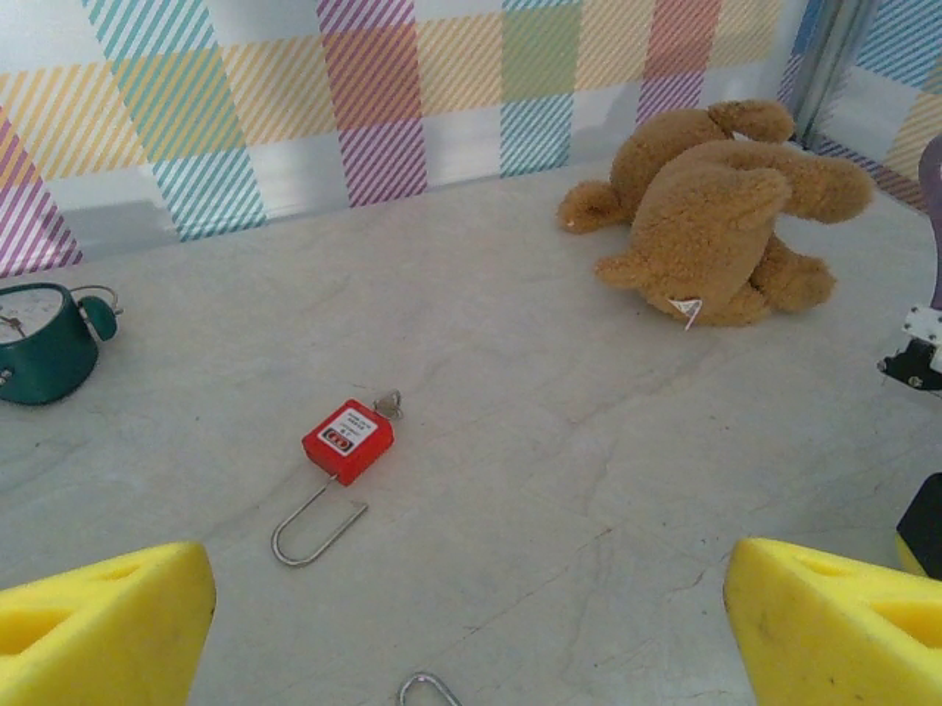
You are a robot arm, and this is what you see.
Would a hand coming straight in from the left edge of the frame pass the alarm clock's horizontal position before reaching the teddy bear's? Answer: Yes
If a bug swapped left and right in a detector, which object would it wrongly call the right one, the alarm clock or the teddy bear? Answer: The alarm clock
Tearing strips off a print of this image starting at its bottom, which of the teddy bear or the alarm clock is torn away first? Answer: The alarm clock
